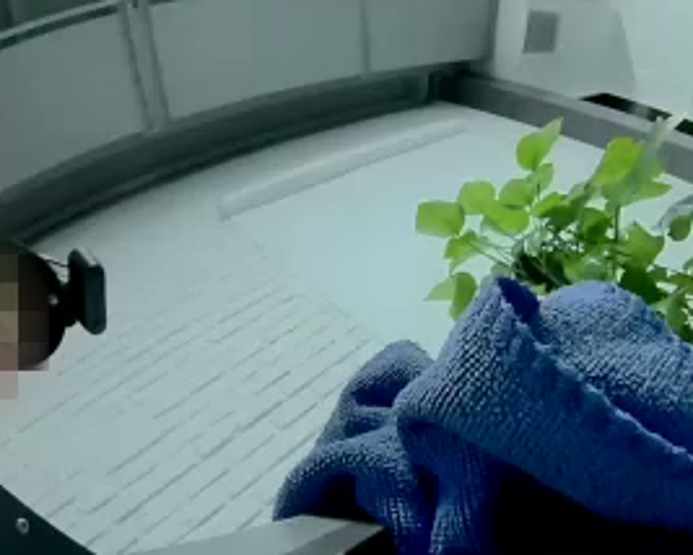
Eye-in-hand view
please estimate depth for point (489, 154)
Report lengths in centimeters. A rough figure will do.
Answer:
Approximately 227 centimeters
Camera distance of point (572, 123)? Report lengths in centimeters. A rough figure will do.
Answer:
Approximately 242 centimeters
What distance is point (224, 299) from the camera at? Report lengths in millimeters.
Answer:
Approximately 1420 millimeters
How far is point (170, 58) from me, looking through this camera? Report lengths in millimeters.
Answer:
Approximately 1767 millimeters
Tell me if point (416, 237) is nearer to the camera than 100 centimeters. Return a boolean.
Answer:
False
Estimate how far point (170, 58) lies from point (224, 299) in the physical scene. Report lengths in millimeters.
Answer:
Approximately 1229 millimeters
